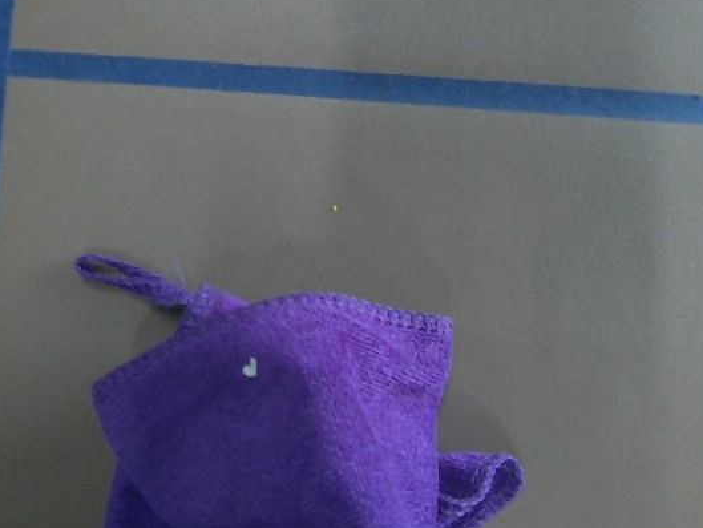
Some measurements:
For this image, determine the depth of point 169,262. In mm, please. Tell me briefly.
The z-distance from the camera to point 169,262 is 216 millimetres.

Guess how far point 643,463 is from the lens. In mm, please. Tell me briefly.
The depth of point 643,463 is 220 millimetres.

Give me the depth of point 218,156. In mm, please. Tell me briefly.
The depth of point 218,156 is 215 millimetres.

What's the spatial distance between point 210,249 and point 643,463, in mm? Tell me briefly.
The distance separating point 210,249 and point 643,463 is roughly 170 millimetres.

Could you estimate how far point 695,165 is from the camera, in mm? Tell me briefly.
Relative to the camera, point 695,165 sits at a depth of 218 millimetres.

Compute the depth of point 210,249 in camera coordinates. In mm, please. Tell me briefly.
The camera sees point 210,249 at a depth of 216 millimetres.

